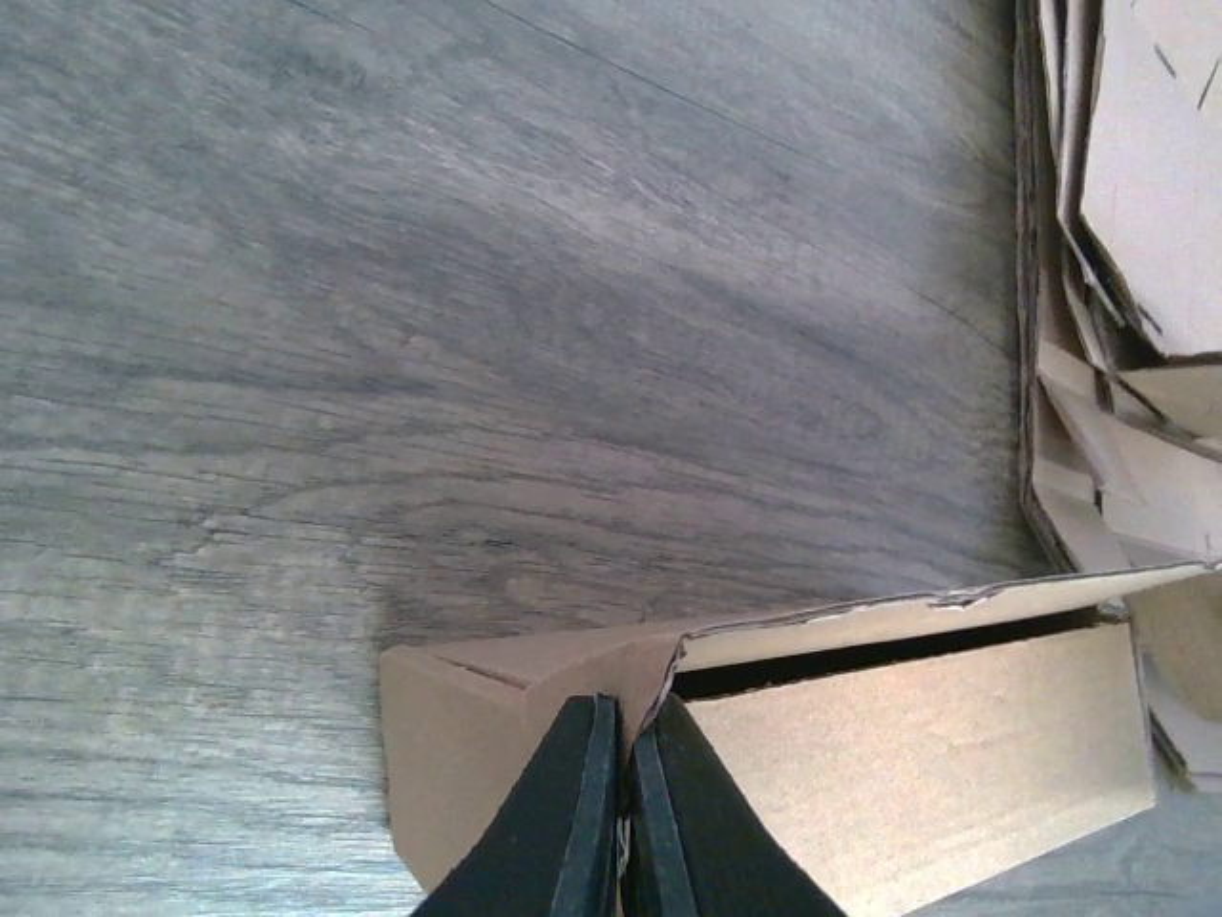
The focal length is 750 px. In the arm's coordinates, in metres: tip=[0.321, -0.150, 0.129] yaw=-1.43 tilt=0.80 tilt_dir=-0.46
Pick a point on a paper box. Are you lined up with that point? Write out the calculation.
Paper box: at (930, 740)
Going straight down, the gripper lands at: (506, 705)
Error right in the picture ≈ 0.084 m
Error up in the picture ≈ -0.011 m
Picture right, in the arm's axes = (cos(yaw), sin(yaw)) = (cos(-1.43), sin(-1.43)) = (0.140, -0.990)
Picture up, in the arm's axes = (-sin(yaw), cos(yaw)) = (0.990, 0.140)
Move = error right * picture right + error up * picture up = 0.084 * (0.140, -0.990) + (-0.011) * (0.990, 0.140) = (0.001, -0.085) m
Target = tip + move = (0.321, -0.150) + (0.001, -0.085) = (0.322, -0.235) m
Length of the move = sqrt(0.001^2 + (-0.085)^2) = 0.085 m
Lined up (within 0.02 m)? 0.085 >= 0.02, so no
